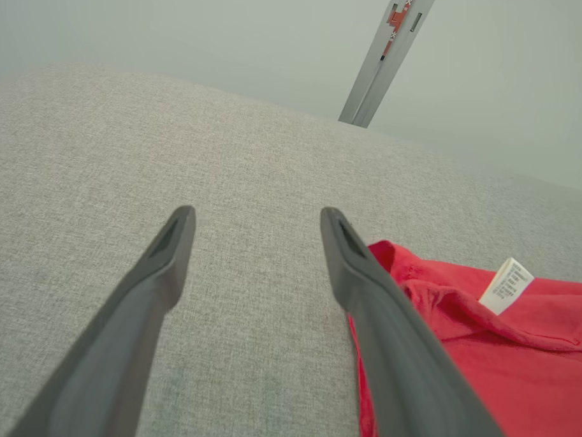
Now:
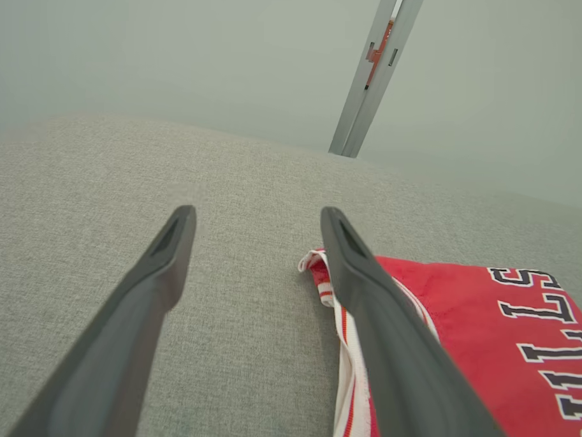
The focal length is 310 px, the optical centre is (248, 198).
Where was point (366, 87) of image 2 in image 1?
[382, 57]
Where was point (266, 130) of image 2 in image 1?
[275, 94]
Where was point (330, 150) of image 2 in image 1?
[341, 117]
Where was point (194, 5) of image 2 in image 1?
out of view
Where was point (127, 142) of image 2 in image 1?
[129, 96]
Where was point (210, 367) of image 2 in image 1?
[213, 339]
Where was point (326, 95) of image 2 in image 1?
[341, 60]
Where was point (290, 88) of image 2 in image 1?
[303, 50]
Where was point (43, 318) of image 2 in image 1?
[35, 279]
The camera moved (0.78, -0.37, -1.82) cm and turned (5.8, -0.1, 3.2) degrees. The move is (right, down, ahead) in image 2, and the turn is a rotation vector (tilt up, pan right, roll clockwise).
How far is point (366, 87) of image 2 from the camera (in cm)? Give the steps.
Match in image 1: (382, 57)
Lens distortion: small
Corrected for the turn = (382, 57) rotated by (-5.8, 0.1, -3.2) degrees = (370, 86)
Parallax in x = 370 − 366 = 4 px, too small to triangulate
Estimated depth ≈ 69.4 cm
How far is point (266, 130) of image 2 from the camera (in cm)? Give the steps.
Match in image 1: (275, 94)
Lens distortion: small
Corrected for the turn = (275, 94) rotated by (-5.8, 0.1, -3.2) degrees = (270, 127)
Parallax in x = 270 − 266 = 4 px, too small to triangulate
Estimated depth ≈ 76.1 cm
